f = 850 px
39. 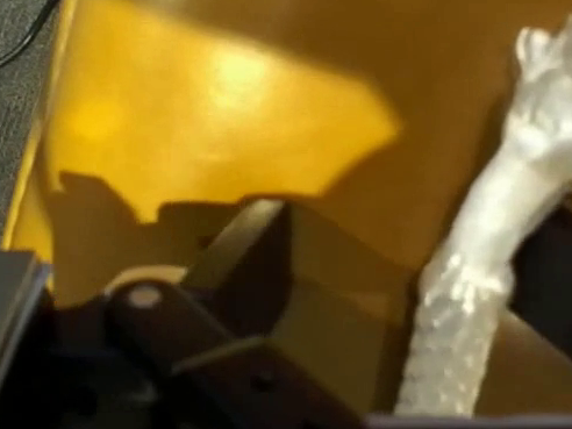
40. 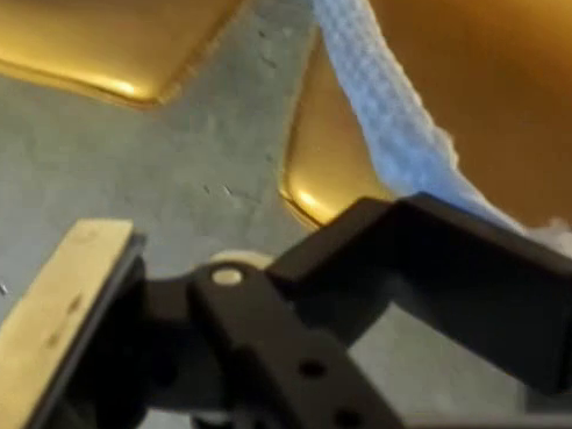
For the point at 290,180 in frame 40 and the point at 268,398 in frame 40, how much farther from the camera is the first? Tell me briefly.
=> The point at 290,180 in frame 40 is farther by 0.341 metres.
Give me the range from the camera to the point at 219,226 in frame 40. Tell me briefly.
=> Approximately 0.547 metres.
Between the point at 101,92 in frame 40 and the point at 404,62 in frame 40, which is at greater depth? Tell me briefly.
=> The point at 404,62 in frame 40 is more distant.
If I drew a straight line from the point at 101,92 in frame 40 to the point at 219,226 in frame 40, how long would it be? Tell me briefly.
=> 0.172 metres
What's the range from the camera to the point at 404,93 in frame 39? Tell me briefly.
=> 0.159 metres, roughly.
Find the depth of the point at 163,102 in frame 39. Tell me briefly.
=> 0.163 metres from the camera.
